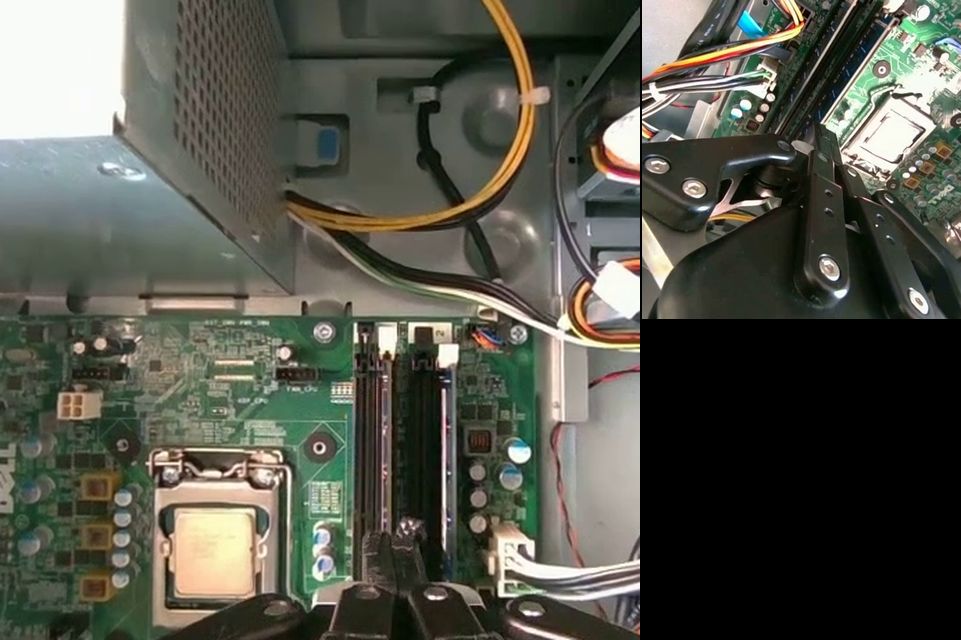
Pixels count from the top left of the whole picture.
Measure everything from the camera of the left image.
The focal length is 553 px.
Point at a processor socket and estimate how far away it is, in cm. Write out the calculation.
Position in the image: (212, 548)
Opposite edges: (153, 539), (285, 535)
Span in pixels = sqrt((285 - 153)^2 + (539 - 535)^2) = 132 px
True span: about 4.8 cm
Depth = focal length * true span / span in pixels = 553 * 4.8 / 132 = 20.1 cm
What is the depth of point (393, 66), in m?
0.224
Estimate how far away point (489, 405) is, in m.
0.204
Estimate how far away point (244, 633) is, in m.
0.095
